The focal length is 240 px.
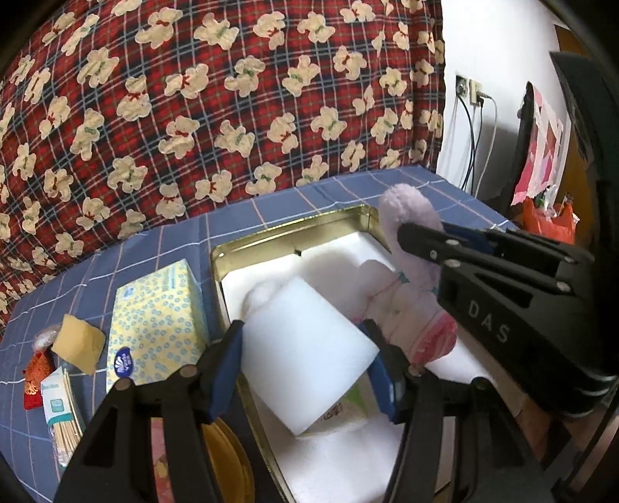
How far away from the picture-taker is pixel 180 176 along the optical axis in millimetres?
348

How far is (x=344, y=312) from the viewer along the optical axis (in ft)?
0.636

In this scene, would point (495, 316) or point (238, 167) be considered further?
point (238, 167)

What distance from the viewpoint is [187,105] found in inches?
10.81

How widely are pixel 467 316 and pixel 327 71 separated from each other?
0.461 meters

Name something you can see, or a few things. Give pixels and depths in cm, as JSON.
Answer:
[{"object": "gold tin", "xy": [248, 248], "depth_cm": 25.0}, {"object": "white foam block", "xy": [310, 348], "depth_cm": 9.4}]

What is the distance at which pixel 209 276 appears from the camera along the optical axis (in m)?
0.279

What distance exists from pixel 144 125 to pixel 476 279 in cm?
42.3

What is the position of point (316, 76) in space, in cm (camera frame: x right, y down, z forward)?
(2.4, -34.2, 33.1)

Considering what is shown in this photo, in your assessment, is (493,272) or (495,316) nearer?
(495,316)

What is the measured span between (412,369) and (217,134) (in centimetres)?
40.9

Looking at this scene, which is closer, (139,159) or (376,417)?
(376,417)

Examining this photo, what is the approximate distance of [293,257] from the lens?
27.5cm

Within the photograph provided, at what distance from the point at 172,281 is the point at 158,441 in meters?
0.140

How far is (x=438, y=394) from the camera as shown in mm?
60

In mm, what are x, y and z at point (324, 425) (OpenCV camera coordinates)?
(13, 97, 118)

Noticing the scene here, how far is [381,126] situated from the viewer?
1.435 feet

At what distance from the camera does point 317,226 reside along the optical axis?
27.4 centimetres
